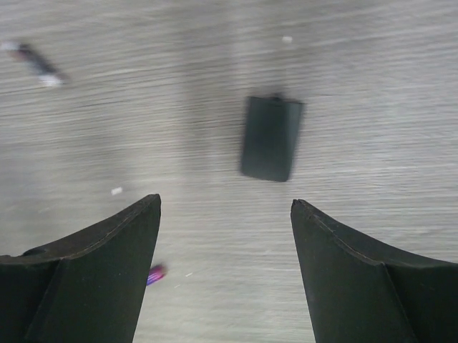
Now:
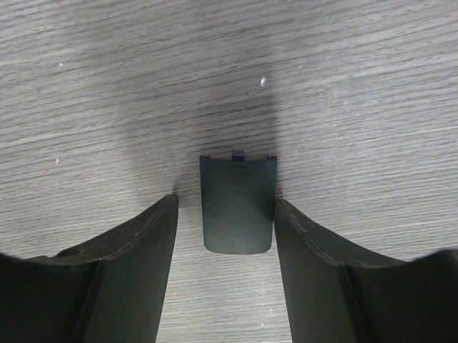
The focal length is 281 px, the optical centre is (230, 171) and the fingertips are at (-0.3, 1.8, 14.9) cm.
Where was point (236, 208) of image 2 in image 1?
[270, 140]
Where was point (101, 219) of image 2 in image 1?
[154, 140]
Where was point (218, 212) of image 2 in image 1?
[255, 143]
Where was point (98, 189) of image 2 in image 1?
[156, 115]
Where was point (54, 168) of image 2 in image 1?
[126, 96]
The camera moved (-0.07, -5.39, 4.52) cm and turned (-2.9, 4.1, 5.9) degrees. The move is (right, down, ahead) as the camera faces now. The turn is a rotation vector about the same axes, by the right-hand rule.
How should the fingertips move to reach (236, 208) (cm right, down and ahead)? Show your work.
Same point in image 1: (270, 140)
Lens distortion: small
Without the rotation = (270, 140) rotated by (2.9, -4.1, -5.9) degrees = (246, 123)
Shift in y = 123 − 208 = -85 px
Pixels from centre = 123 − 171 = -48 px
Depth = (focal length × move down − pixels from centre × move ahead) / shift = (281 × (-5.39) − (-48) × 4.52) / (-85) = (-1514.59 − (-216.96)) / (-85) = -1297.63 / (-85) = 15.3 cm
Right of the camera = (x − centre x) × depth / focal length = (236 − 230) × 15.3 / 281 = 0.3 cm
Down from the camera = (y − centre y) × depth / focal length = (208 − 171) × 15.3 / 281 = 2.0 cm
Offset = (right, down, depth) − fingertips = (0.3, 2.0, 15.3) − (-0.3, 1.8, 14.9) = (0.6, 0.2, 0.4) cm
Between the fingers? yes
